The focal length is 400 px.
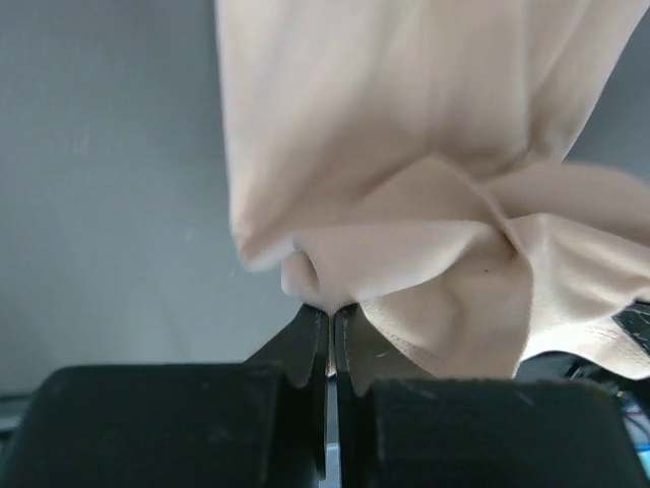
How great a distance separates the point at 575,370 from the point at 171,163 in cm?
44.1

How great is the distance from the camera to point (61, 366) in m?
0.293

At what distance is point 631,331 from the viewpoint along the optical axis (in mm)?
171

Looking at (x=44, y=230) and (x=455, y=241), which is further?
(x=44, y=230)

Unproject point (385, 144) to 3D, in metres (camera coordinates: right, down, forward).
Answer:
(0.029, -0.053, 0.211)

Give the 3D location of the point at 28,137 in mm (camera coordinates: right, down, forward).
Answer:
(-143, -51, 186)

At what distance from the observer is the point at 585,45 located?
19.4 centimetres

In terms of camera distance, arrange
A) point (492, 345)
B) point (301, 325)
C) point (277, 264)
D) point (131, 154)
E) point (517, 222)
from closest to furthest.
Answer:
point (301, 325) < point (492, 345) < point (517, 222) < point (131, 154) < point (277, 264)

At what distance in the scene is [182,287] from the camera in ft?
0.854

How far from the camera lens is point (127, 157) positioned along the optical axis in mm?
199

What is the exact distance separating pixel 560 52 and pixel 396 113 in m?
0.086

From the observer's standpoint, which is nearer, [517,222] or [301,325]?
[301,325]

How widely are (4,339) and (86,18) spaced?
0.739 feet

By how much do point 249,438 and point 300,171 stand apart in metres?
0.183

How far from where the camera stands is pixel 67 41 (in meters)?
0.163

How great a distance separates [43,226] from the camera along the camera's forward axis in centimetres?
21.6

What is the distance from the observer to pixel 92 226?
0.726ft

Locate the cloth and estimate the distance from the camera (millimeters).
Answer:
(406, 203), 197 millimeters
